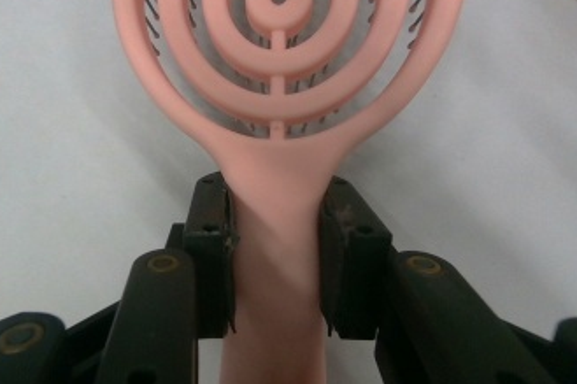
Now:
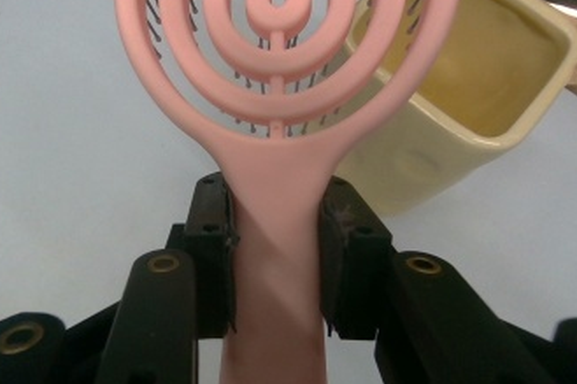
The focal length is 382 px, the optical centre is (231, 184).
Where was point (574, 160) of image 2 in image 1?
out of view
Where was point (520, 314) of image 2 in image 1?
out of view
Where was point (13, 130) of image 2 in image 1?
out of view
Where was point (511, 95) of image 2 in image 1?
out of view
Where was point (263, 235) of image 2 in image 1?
moved
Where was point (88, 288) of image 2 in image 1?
[130, 186]
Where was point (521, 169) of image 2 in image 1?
out of view
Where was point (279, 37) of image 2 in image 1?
moved
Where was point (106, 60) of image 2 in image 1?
out of view
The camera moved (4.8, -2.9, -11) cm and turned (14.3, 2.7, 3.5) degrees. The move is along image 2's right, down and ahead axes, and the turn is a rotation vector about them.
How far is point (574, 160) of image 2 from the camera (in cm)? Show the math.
In image 1: out of view, so can't triangulate
Depth: about 26.1 cm
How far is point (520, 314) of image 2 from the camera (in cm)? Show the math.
In image 1: out of view, so can't triangulate
Depth: about 22.6 cm
